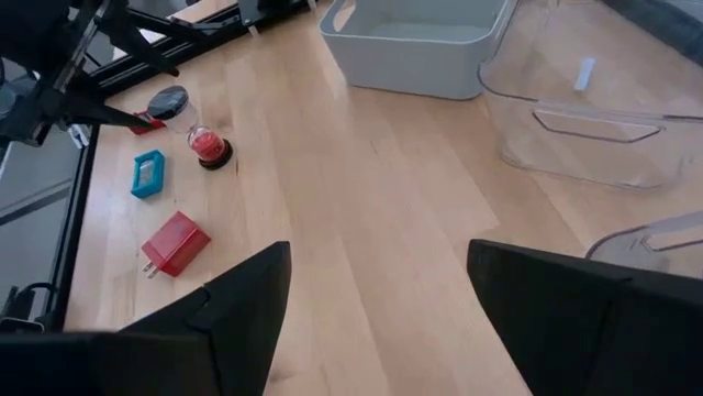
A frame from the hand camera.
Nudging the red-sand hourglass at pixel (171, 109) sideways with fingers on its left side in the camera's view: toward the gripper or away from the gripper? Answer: toward the gripper
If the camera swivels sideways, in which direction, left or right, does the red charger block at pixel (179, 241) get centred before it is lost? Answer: left
